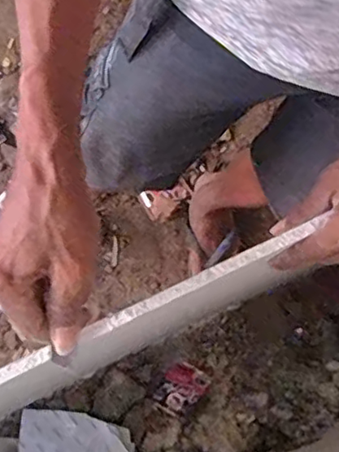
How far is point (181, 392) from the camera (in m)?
1.15
